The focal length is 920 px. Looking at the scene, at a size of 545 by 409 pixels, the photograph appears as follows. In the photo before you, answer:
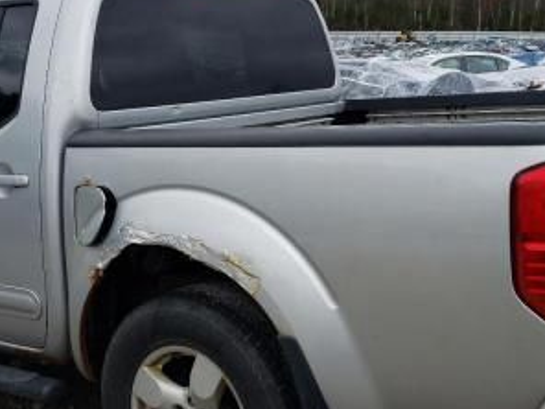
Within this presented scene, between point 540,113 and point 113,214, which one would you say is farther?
point 540,113

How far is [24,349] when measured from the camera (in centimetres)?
348

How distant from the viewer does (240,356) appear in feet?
9.16

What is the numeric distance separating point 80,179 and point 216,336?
2.52 ft

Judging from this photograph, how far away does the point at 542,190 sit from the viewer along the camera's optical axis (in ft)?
7.51

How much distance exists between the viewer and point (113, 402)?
317cm

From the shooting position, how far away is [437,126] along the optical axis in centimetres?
247

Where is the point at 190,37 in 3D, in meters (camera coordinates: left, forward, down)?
(0.33, 3.73, -0.68)

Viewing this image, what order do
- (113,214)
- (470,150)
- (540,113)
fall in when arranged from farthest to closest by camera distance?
(540,113) > (113,214) > (470,150)

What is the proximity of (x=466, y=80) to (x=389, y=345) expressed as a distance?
15.3 meters

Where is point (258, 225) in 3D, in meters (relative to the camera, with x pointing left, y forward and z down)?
(0.04, 2.73, 0.06)

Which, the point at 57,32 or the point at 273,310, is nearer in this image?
the point at 273,310

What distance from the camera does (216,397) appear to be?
9.62ft

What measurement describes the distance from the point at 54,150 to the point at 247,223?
86cm

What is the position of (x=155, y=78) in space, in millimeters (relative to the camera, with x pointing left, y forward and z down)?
(456, 3559, -491)

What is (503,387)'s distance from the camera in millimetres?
2440

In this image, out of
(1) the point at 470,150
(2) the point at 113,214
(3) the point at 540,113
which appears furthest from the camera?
(3) the point at 540,113

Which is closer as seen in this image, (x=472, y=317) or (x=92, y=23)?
(x=472, y=317)

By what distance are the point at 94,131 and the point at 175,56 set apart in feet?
1.95

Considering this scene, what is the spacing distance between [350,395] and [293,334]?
0.77 ft

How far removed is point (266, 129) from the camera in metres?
2.79

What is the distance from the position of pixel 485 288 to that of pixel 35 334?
1.78 meters

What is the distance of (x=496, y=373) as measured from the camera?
2433 millimetres
